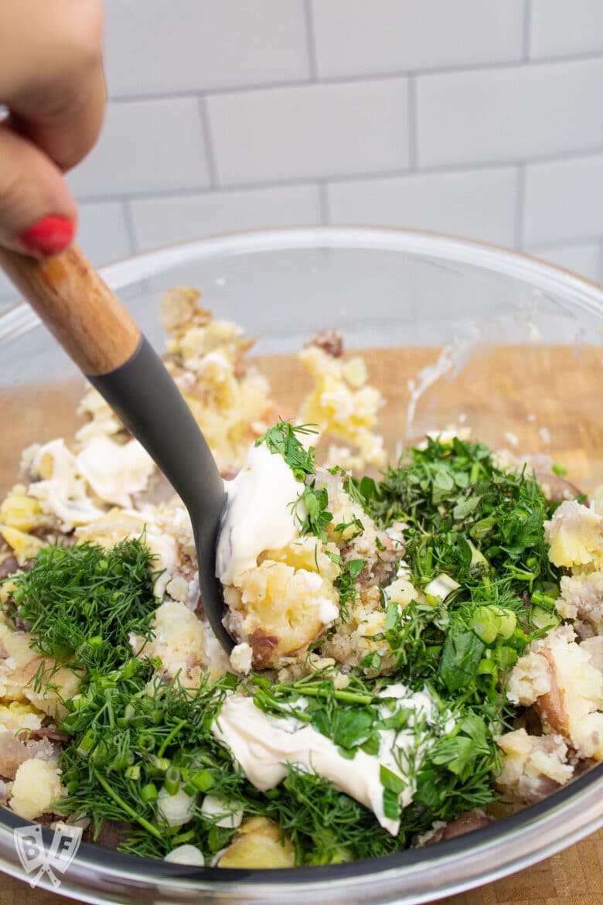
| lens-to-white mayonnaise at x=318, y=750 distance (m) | 0.472 |
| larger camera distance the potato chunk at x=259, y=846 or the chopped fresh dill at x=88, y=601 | chopped fresh dill |
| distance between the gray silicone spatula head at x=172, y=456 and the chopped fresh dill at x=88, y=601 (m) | 0.104 |
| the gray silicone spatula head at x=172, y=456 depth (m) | 0.487 |
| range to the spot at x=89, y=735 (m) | 0.500 |
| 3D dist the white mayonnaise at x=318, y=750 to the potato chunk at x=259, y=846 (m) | 0.043 |
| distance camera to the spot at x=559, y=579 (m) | 0.549 |
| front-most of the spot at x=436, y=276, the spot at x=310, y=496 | spot at x=310, y=496 |
